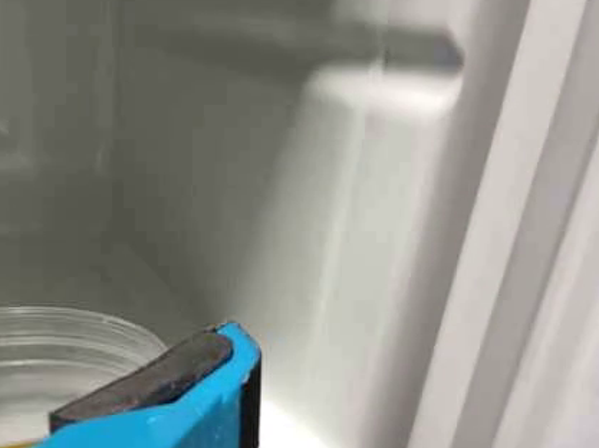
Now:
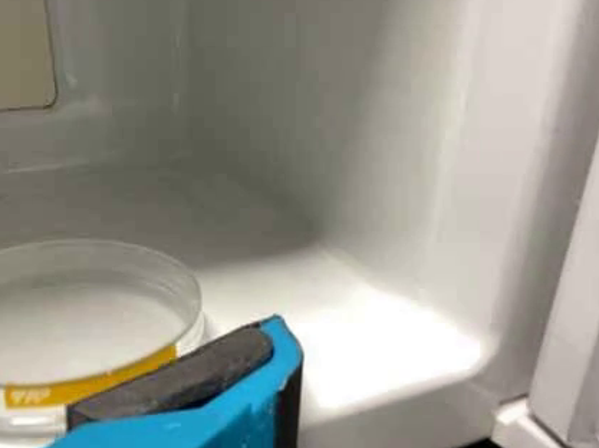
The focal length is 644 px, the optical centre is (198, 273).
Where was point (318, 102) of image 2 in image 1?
[223, 207]
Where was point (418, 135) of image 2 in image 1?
[304, 260]
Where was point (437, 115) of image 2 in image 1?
[319, 246]
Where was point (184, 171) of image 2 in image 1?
[101, 244]
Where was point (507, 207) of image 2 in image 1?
[372, 343]
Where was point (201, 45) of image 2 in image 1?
[124, 129]
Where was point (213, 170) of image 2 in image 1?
[129, 246]
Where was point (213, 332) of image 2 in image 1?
hidden
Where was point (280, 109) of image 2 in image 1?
[191, 205]
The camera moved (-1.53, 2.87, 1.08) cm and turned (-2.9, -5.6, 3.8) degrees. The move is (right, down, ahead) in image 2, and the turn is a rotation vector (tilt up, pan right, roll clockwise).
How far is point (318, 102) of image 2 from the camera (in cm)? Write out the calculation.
Match in image 1: (223, 207)
Lens distortion: small
Without the rotation = (223, 207) rotated by (2.9, 5.6, -3.8) degrees = (281, 170)
Shift in y = 170 - 102 = 68 px
Pixels from centre = 170 - 273 = -103 px
Depth = (focal length * move down - pixels from centre * move ahead) / shift = (644 * 2.87 - (-103) * 1.08) / 68 = (1848.28 - (-111.24)) / 68 = 1959.52 / 68 = 28.8 cm
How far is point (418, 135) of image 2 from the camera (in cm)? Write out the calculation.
Match in image 1: (304, 260)
Lens distortion: small
Without the rotation = (304, 260) rotated by (2.9, 5.6, -3.8) degrees = (368, 217)
Shift in y = 217 - 135 = 82 px
Pixels from centre = 217 - 273 = -56 px
Depth = (focal length * move down - pixels from centre * move ahead) / shift = (644 * 2.87 - (-56) * 1.08) / 82 = (1848.28 - (-60.48)) / 82 = 1908.76 / 82 = 23.3 cm
